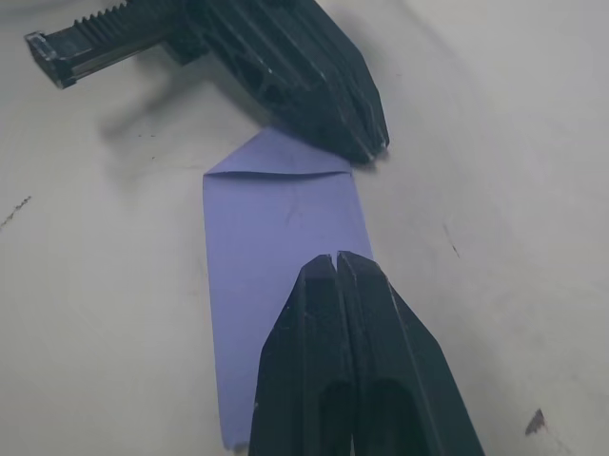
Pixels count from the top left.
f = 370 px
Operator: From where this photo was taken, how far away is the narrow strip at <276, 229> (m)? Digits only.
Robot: 0.110
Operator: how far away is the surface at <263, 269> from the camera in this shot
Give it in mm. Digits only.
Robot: 105
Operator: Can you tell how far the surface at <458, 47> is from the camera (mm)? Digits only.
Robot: 152
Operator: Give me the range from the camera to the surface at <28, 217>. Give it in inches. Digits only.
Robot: 4.6
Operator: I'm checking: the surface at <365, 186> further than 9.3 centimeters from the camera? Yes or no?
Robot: Yes.
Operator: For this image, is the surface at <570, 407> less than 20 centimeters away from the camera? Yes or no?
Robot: Yes.
